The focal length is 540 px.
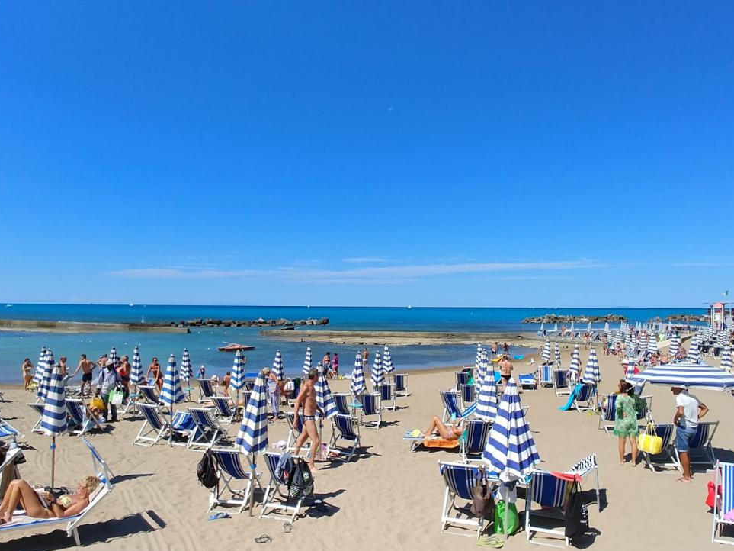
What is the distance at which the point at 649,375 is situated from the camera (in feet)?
26.2

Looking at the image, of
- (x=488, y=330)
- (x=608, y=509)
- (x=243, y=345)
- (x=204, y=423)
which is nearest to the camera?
(x=608, y=509)

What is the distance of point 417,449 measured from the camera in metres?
9.47

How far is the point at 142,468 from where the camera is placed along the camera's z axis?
8238mm

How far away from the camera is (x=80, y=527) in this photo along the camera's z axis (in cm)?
584

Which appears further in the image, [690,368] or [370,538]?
[690,368]

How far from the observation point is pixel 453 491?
602 centimetres

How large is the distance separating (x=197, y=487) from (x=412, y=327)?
68.0 metres

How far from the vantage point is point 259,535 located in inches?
226

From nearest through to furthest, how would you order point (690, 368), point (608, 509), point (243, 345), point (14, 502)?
point (14, 502) → point (608, 509) → point (690, 368) → point (243, 345)

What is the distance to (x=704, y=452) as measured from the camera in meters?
8.67

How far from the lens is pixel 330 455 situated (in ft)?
29.3

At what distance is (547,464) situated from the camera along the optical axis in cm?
844

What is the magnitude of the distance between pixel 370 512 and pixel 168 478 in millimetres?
3143

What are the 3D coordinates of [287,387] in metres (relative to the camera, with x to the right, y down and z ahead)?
(-2.18, 3.07, 14.68)

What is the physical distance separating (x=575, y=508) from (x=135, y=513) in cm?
494

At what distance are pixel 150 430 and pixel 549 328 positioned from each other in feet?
218

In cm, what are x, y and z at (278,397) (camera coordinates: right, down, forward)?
(-213, 294, 1289)

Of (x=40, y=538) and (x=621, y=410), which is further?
(x=621, y=410)

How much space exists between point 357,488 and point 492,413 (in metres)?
2.74

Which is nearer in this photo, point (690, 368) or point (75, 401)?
point (690, 368)

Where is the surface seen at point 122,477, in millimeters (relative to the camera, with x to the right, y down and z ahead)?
(-3562, 2941, 7738)

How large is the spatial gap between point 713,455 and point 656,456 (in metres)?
0.81
